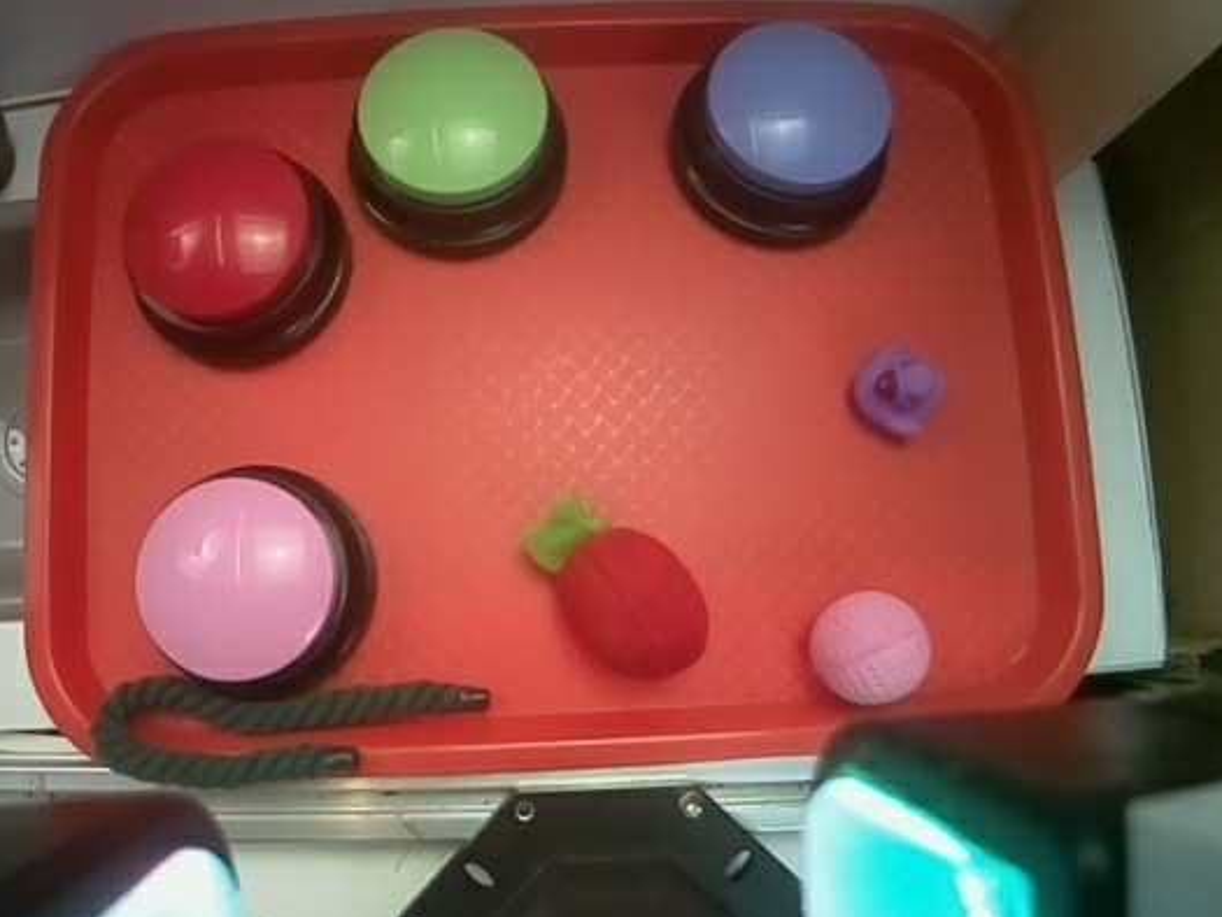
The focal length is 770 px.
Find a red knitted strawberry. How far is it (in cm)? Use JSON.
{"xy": [629, 596], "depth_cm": 26.1}
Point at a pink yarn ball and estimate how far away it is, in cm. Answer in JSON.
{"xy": [867, 645], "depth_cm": 26.4}
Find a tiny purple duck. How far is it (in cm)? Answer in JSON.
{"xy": [899, 389], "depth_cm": 28.1}
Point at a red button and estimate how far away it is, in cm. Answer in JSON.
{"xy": [219, 238], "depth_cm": 26.9}
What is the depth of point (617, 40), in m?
0.309
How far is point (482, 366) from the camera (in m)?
0.305
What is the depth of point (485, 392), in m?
0.304
